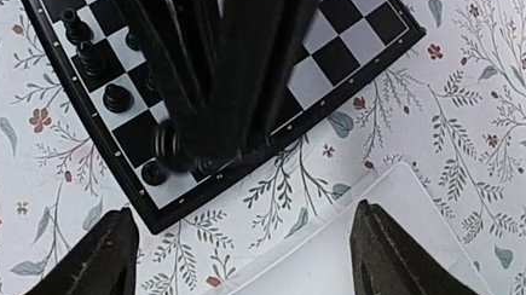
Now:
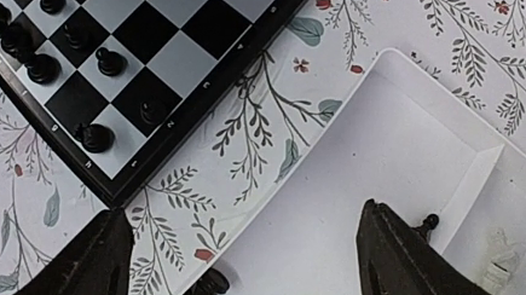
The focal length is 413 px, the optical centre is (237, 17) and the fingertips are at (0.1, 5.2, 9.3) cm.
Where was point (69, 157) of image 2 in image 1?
[125, 182]
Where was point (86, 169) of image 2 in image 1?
[138, 195]
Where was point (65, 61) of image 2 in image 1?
[139, 97]
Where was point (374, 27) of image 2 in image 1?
[391, 133]
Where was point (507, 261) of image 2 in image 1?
out of view
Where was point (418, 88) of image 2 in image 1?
[409, 191]
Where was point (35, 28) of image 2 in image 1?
[116, 58]
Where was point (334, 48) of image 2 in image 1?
[356, 144]
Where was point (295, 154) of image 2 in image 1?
[305, 220]
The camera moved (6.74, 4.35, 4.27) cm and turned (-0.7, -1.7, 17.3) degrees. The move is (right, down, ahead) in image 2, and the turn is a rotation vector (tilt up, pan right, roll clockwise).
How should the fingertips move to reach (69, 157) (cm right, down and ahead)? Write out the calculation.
Same point in image 1: (125, 182)
Lens distortion: too large to triangulate
Depth ≈ 22.2 cm
Right of the camera ≈ -10.0 cm
Down from the camera ≈ 8.3 cm
Offset = (right, down, depth) − fingertips = (-10.0, 8.3, 22.2) − (0.1, 5.2, 9.3) = (-10.1, 3.1, 12.9) cm
Between the fingers? no
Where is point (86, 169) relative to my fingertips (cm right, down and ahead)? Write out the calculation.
Same point in image 1: (138, 195)
Lens distortion: too large to triangulate
Depth ≈ 21.9 cm
Right of the camera ≈ -8.8 cm
Down from the camera ≈ 8.9 cm
Offset = (right, down, depth) − fingertips = (-8.8, 8.9, 21.9) − (0.1, 5.2, 9.3) = (-8.9, 3.7, 12.6) cm
Between the fingers? no
